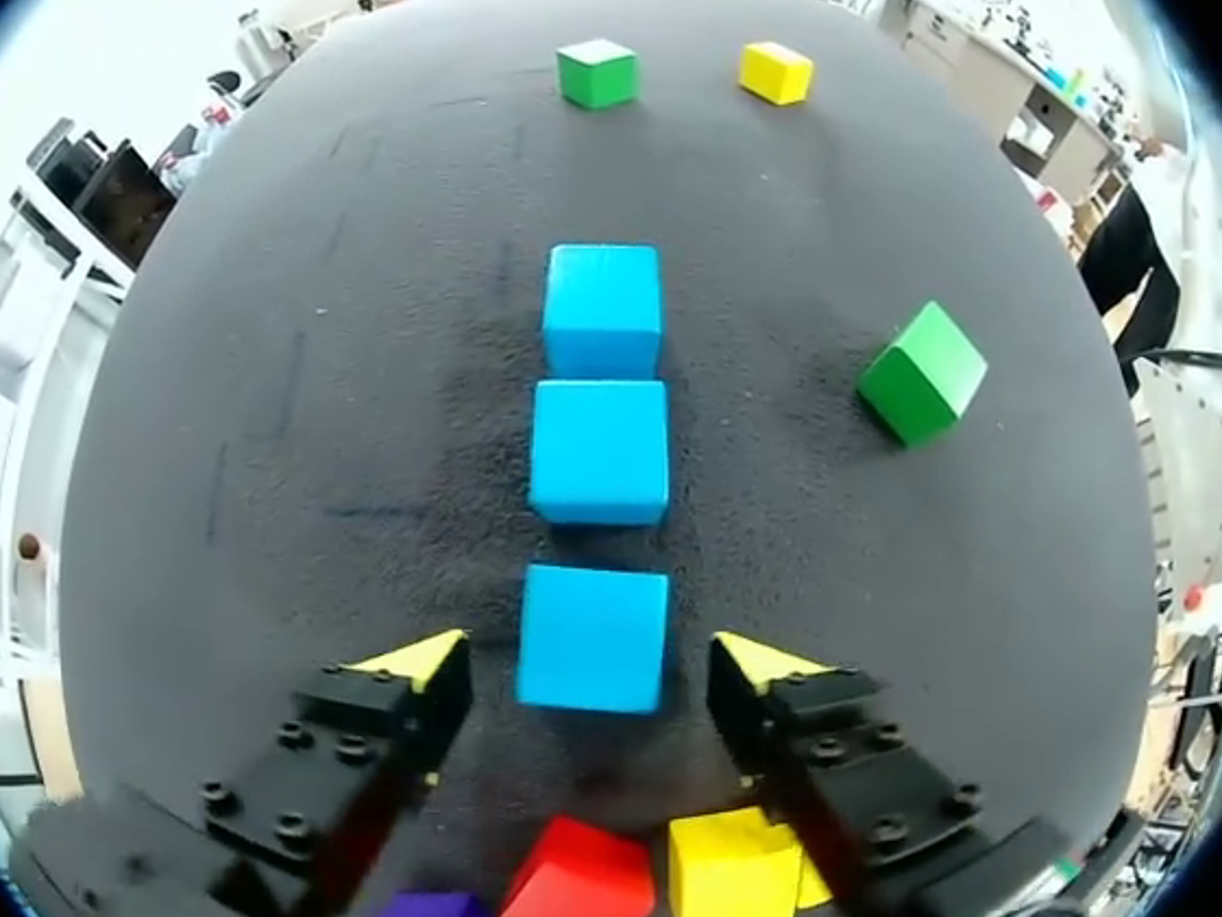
To grasp the end blue cube at (593, 637), what opening width is needed? No need to be exact.
Approximately 30 mm.

